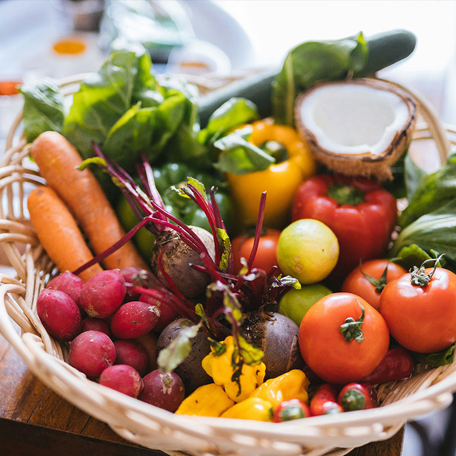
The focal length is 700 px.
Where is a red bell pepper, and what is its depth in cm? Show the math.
Pixel: (348, 215)
Opposite edges: (307, 179), (385, 246)
Size in pixels = sqrt((385 - 307)^2 + (246 - 179)^2) = 103 px
Actual size ≈ 8.4 cm
Depth = focal length * actual size / size in pixels = 700 * 8.4 / 103 = 57.1 cm
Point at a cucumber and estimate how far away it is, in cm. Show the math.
Pixel: (265, 79)
Opposite edges: (199, 108), (414, 40)
Size in pixels = sqrt((414 - 199)^2 + (108 - 40)^2) = 225 px
Actual size ≈ 21.1 cm
Depth = focal length * actual size / size in pixels = 700 * 21.1 / 225 = 65.6 cm
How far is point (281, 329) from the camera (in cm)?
48.4
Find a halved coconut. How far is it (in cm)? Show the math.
Pixel: (357, 125)
Opposite edges: (295, 116), (411, 132)
Size in pixels = sqrt((411 - 295)^2 + (132 - 116)^2) = 117 px
Actual size ≈ 10.1 cm
Depth = focal length * actual size / size in pixels = 700 * 10.1 / 117 = 60.4 cm
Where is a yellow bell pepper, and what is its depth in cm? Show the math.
Pixel: (272, 176)
Opposite edges: (255, 224), (290, 126)
Size in pixels = sqrt((290 - 255)^2 + (224 - 126)^2) = 104 px
Actual size ≈ 9.1 cm
Depth = focal length * actual size / size in pixels = 700 * 9.1 / 104 = 61.2 cm
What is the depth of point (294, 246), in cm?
51.7
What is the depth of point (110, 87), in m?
0.600
